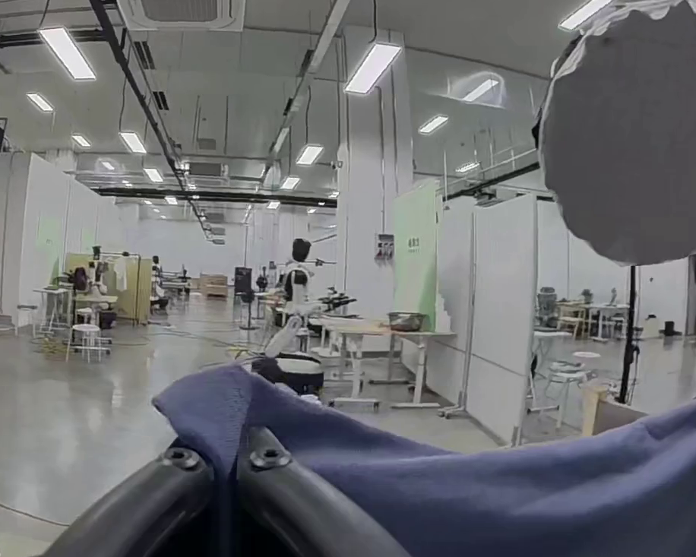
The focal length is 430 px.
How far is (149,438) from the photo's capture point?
8.938ft

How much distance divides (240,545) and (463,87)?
8.17 m

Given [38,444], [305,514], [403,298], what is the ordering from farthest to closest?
1. [403,298]
2. [38,444]
3. [305,514]

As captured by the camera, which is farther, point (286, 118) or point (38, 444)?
point (286, 118)

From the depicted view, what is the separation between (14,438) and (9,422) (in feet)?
1.07

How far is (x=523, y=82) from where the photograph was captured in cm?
736.3

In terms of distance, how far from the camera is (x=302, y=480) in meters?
0.08

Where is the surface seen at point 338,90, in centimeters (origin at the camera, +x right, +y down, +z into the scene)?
(-4.5, -307.8, 669.4)

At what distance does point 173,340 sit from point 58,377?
250.1 cm

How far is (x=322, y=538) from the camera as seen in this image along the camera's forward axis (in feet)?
0.22

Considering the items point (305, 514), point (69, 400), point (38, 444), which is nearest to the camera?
point (305, 514)

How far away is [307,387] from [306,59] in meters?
5.13

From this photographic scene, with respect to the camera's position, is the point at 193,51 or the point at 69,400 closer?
the point at 69,400

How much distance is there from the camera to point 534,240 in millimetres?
2806

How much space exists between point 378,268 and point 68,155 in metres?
5.60

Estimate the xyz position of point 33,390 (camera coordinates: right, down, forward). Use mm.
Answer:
(-2783, 1121, 3122)

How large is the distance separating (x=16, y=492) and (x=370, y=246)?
520.4cm

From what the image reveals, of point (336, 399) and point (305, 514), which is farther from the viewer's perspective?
point (336, 399)

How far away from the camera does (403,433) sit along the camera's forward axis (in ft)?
11.01

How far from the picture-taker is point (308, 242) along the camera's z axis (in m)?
4.38

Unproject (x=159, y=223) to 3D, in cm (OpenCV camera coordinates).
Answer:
(-316.2, -93.3, 675.7)

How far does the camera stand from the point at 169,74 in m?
6.69

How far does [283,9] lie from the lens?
553.8 centimetres
